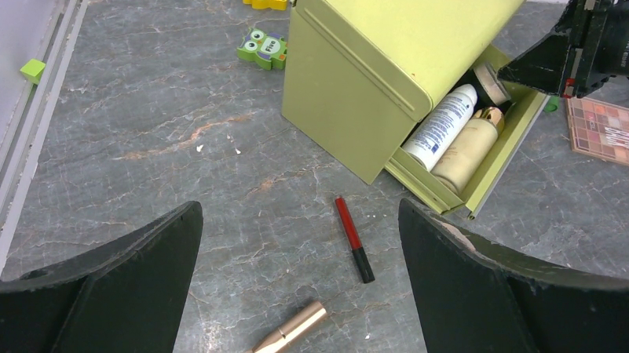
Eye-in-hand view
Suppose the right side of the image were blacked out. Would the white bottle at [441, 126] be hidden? yes
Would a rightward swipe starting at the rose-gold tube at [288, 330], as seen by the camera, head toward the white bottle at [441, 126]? yes
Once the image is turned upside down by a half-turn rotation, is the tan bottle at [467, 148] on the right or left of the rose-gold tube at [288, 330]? left
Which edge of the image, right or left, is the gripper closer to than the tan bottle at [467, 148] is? left
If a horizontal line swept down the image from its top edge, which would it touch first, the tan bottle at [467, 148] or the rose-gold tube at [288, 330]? the tan bottle
